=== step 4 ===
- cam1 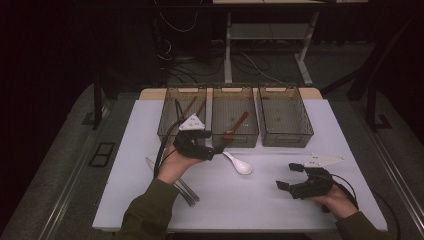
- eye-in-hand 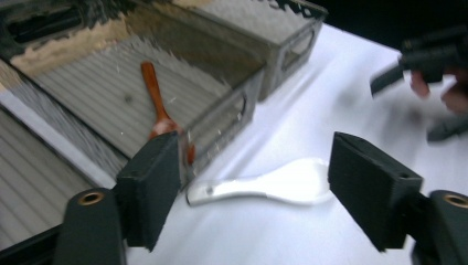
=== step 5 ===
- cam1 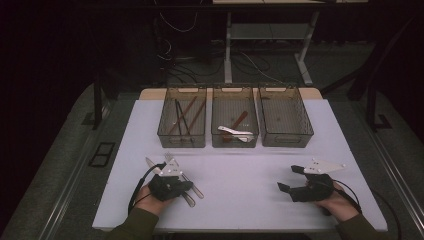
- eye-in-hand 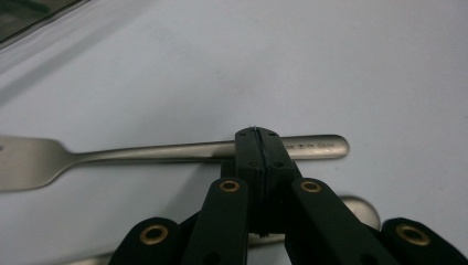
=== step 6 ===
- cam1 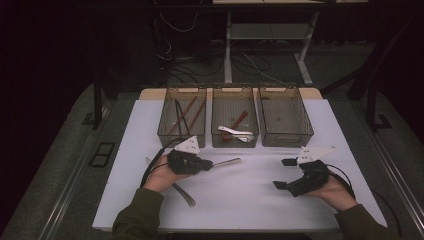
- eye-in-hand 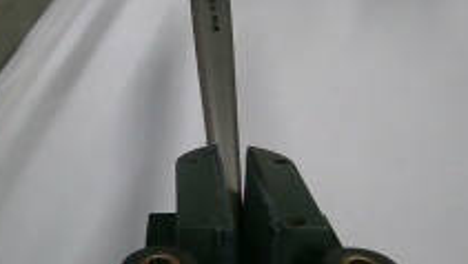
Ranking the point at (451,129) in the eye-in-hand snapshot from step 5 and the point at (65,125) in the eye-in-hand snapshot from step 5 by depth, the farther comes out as the point at (451,129) in the eye-in-hand snapshot from step 5.
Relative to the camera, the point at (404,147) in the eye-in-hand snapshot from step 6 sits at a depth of 0.19 meters.
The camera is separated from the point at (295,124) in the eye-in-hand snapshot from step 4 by 0.29 meters.
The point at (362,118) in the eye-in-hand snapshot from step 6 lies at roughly 0.20 meters from the camera.
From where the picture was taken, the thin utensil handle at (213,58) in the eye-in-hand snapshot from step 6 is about 0.12 meters away.
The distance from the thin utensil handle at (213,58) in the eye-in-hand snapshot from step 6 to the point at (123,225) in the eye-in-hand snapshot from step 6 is 0.07 meters.
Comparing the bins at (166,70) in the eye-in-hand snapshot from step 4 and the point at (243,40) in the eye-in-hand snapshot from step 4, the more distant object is the bins at (166,70) in the eye-in-hand snapshot from step 4.
